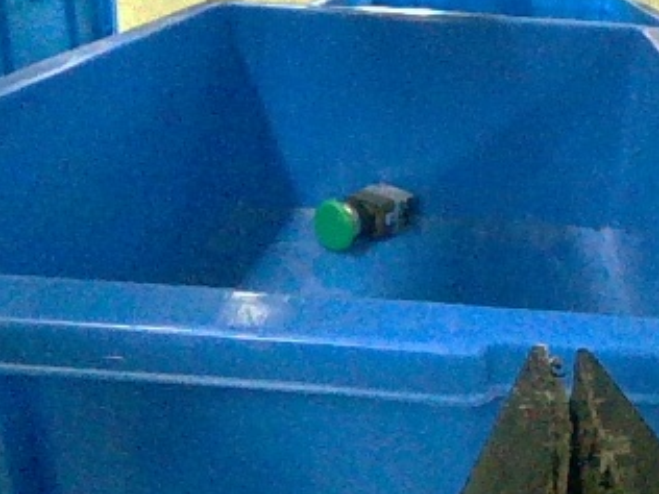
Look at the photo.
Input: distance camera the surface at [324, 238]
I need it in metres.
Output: 0.641
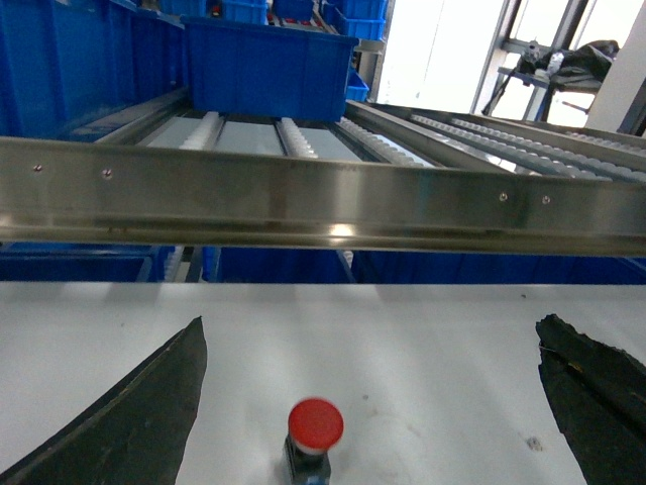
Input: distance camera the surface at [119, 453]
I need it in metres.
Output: 0.068
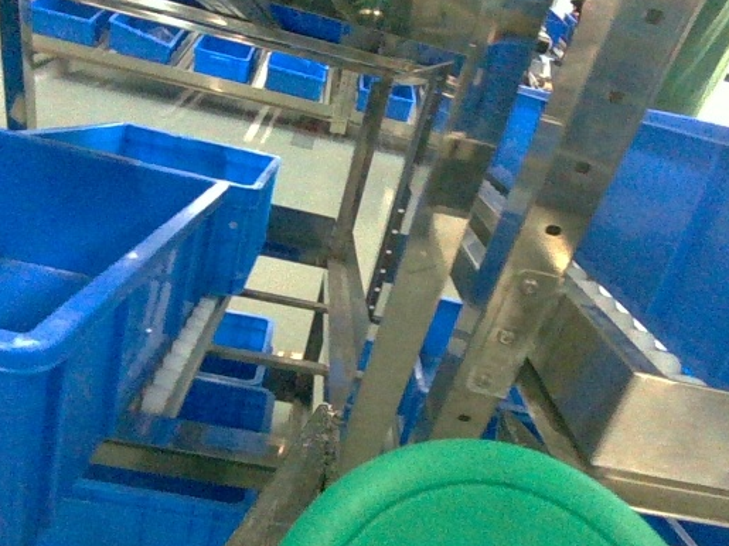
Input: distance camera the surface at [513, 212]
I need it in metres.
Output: 0.453
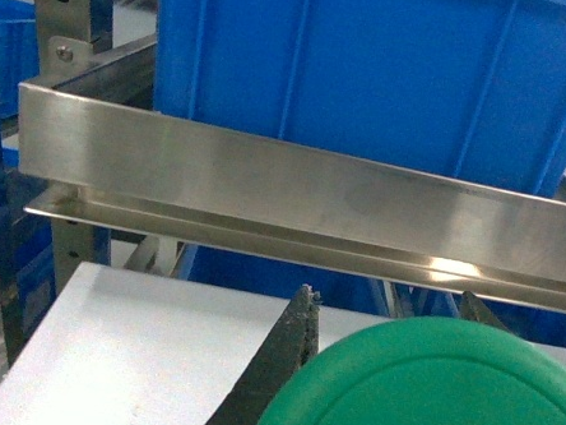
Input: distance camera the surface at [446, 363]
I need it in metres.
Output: 0.073
